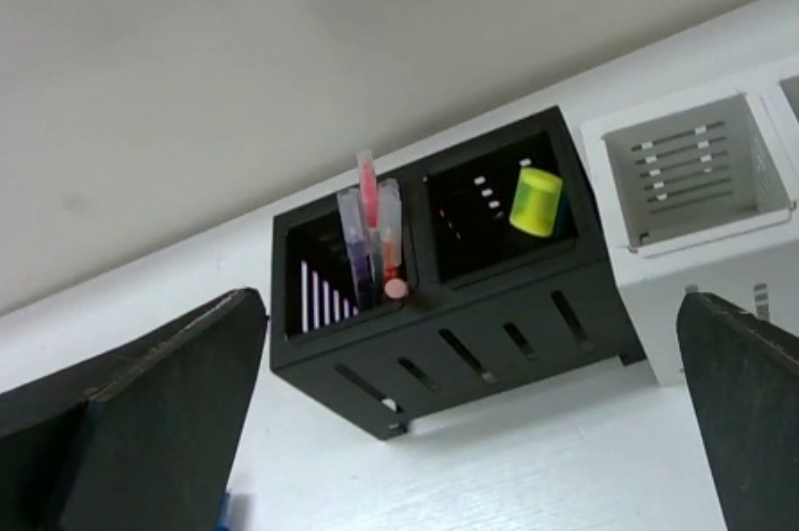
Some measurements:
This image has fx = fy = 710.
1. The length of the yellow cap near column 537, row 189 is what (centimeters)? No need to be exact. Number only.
4
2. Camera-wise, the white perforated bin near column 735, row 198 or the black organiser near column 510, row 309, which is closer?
black organiser
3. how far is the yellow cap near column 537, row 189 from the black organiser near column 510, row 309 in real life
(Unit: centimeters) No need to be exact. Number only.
7
